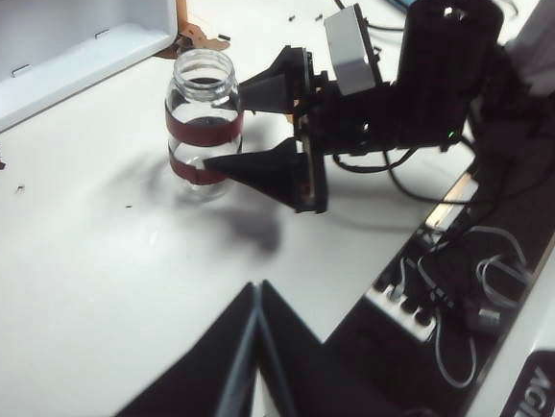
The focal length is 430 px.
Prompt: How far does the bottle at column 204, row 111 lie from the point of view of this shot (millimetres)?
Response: 324

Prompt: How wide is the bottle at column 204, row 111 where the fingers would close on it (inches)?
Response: 2.3

